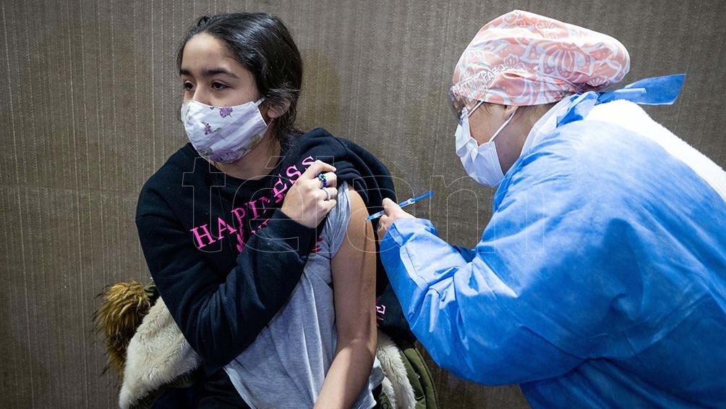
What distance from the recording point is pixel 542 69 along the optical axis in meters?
0.99

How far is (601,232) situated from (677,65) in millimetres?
1086

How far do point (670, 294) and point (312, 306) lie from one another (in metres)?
0.70

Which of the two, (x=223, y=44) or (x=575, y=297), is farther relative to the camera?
(x=223, y=44)

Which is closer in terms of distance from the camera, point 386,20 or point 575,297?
point 575,297

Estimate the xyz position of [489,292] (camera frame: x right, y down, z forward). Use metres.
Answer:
(0.20, 0.14, 0.83)

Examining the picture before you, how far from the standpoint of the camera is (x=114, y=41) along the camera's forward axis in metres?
1.78

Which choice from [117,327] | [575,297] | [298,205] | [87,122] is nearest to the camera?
[575,297]

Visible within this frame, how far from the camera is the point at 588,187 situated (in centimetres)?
78

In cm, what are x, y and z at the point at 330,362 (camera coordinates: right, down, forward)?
(-8, 36, 123)

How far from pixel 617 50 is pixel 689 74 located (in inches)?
30.6

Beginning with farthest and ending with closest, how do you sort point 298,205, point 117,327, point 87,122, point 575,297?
point 87,122, point 117,327, point 298,205, point 575,297

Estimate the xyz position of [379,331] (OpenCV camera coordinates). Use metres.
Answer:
(0.04, 0.32, 1.36)

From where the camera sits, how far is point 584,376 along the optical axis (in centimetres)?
87

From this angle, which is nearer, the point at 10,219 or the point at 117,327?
the point at 117,327

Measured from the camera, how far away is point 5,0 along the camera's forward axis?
1804 millimetres

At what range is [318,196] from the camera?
1.11 metres

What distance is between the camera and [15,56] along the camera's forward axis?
183cm

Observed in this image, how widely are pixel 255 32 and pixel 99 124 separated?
93 cm

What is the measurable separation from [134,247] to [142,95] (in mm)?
538

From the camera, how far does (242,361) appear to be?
1.22 meters

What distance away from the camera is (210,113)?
3.84 feet

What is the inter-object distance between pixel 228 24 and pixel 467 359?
34.2 inches
